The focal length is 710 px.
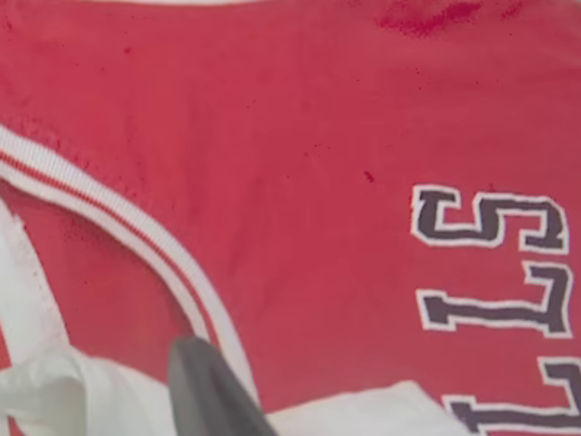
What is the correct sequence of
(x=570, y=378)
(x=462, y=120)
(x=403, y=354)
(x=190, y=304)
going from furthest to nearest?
1. (x=462, y=120)
2. (x=570, y=378)
3. (x=403, y=354)
4. (x=190, y=304)

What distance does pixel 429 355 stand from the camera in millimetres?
234

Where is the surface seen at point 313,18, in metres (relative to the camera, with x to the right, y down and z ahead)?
(0.007, -0.074, 0.287)

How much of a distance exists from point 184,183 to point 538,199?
0.478 ft

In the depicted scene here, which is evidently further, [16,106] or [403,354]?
[403,354]

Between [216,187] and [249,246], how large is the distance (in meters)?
0.021

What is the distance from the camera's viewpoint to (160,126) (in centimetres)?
22.1

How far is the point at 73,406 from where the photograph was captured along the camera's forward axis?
0.150 metres

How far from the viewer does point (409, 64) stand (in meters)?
0.307

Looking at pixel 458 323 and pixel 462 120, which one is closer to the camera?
pixel 458 323

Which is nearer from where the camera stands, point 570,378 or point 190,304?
point 190,304

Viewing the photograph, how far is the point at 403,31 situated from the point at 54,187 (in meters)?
0.179

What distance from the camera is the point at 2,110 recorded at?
7.47 inches

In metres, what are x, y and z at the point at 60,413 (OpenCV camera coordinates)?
(-0.049, 0.043, 0.150)

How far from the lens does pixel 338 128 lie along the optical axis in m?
0.265

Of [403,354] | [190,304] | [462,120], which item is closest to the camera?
[190,304]

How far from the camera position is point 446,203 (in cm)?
27.2

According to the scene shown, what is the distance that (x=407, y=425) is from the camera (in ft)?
0.652

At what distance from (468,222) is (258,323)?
99 mm

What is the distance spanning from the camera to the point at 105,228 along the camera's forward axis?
0.184m

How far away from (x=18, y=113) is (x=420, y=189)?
14.1 cm

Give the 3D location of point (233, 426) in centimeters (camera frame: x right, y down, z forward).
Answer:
(-0.6, 2.5, 8.7)

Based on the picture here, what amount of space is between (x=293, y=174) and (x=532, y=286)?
0.092 meters
